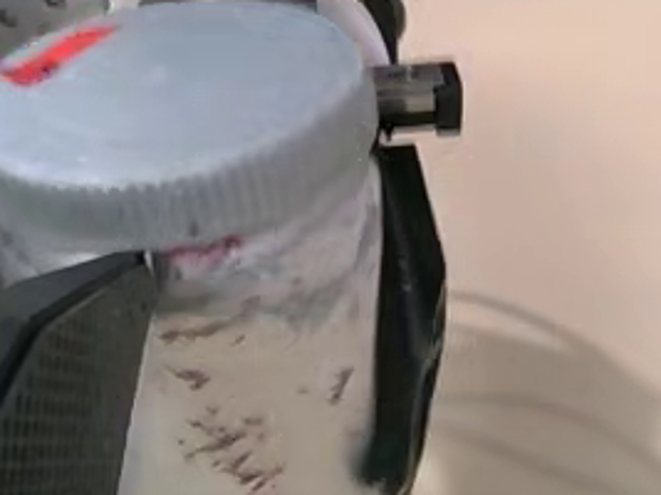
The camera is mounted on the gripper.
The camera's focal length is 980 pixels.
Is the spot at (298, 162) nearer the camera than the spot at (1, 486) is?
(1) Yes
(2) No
2
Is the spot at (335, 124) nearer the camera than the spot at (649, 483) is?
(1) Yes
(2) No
1
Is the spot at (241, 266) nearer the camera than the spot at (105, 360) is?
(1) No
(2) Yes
1
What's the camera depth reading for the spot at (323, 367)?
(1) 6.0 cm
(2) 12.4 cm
2
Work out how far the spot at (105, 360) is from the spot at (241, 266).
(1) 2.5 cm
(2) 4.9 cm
1
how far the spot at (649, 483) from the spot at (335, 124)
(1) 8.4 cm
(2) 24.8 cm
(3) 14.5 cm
2
